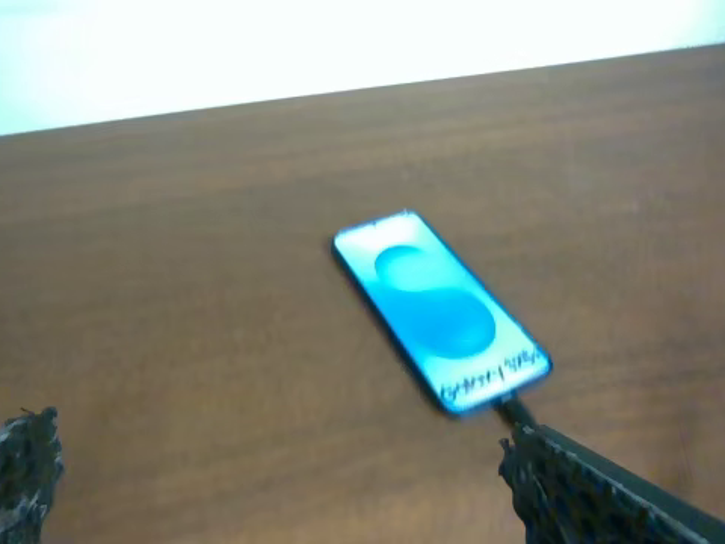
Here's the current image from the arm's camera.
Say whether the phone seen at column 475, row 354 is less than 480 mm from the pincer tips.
yes
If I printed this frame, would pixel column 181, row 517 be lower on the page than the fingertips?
yes
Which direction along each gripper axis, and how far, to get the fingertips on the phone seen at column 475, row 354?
111 mm to the right, 102 mm down, 173 mm forward
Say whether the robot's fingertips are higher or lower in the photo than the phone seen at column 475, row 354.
lower
